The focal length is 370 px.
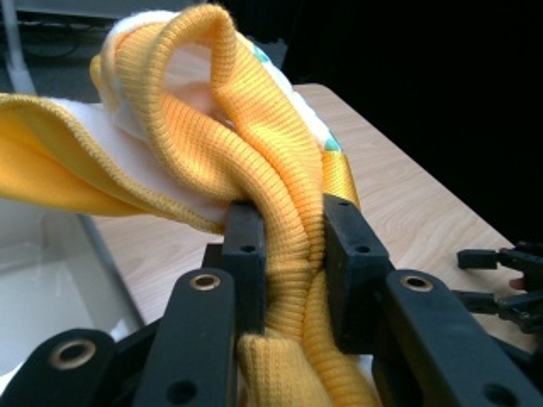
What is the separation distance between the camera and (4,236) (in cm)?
26.7

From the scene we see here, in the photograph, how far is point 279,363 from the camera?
0.238ft

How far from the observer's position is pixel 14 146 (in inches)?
3.74

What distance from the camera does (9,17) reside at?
48.61 inches

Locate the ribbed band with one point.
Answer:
(292, 204)

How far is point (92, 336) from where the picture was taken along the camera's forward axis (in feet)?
0.190

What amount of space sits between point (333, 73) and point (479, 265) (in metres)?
1.035

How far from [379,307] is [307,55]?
1.474 meters

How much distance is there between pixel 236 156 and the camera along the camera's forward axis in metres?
0.091

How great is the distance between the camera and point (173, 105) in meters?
0.091

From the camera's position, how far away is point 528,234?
921mm

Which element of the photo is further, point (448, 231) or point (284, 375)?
point (448, 231)

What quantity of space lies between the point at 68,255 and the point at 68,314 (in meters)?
0.044

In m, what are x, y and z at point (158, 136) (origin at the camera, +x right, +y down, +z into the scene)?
(-0.027, -0.016, 0.085)

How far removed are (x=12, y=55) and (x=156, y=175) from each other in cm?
163.4

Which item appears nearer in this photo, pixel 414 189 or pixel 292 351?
pixel 292 351

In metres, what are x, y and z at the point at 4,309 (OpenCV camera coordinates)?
(-0.190, 0.075, 0.250)

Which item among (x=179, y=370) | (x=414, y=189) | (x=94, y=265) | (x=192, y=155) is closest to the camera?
(x=179, y=370)
